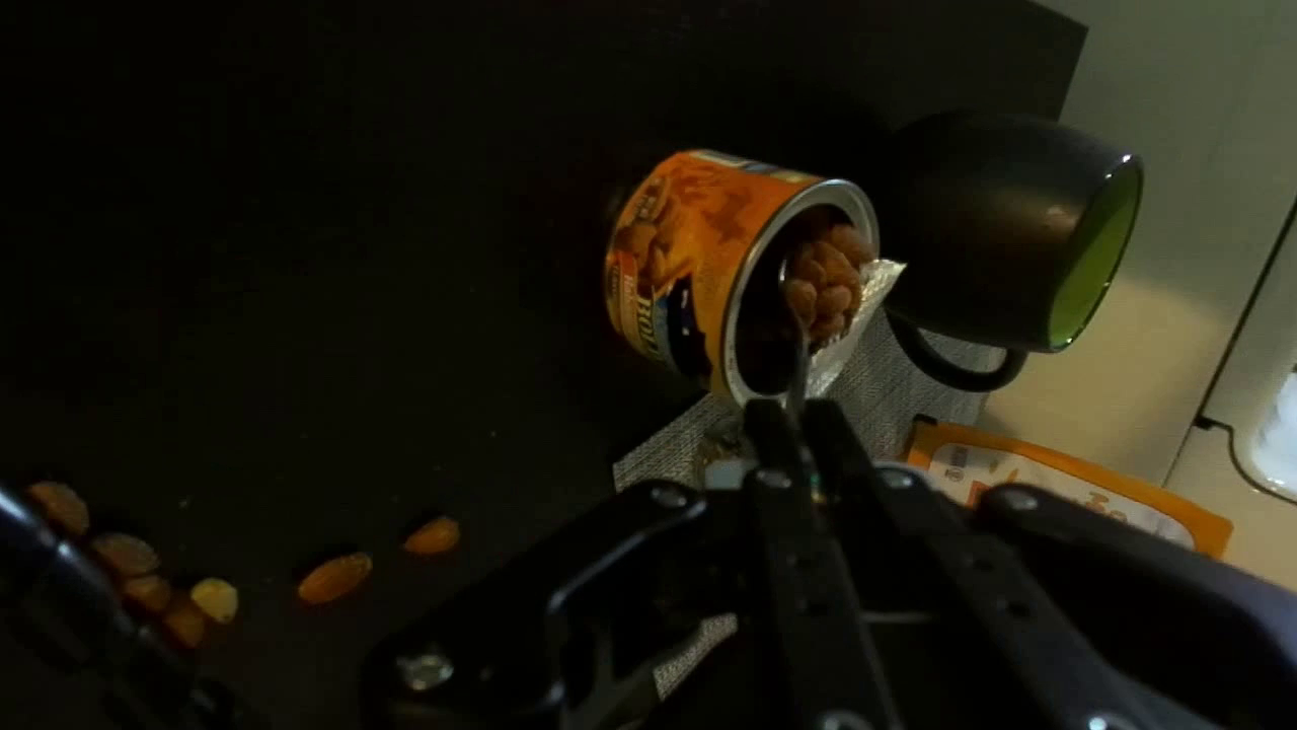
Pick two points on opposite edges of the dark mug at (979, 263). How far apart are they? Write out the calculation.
Real span ≈ 13.5 cm
Opposite edges: (935, 378), (1036, 119)
Span in pixels = √((1036 - 935)² + (378 - 119)²) = 278 px
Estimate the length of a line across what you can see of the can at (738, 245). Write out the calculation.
Real span ≈ 6.8 cm
Opposite edges: (674, 370), (780, 167)
Span in pixels = √((780 - 674)² + (370 - 167)²) = 229 px
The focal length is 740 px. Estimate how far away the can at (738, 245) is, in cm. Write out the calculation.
Depth = focal length × real span / span in pixels = 740 × 6.8 / 229 = 22.0 cm
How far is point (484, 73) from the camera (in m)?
0.21
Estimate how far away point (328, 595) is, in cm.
24.0
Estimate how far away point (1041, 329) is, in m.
0.30
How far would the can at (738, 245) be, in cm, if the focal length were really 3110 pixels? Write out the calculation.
Depth = focal length × real span / span in pixels = 3110 × 6.8 / 229 = 92.3 cm
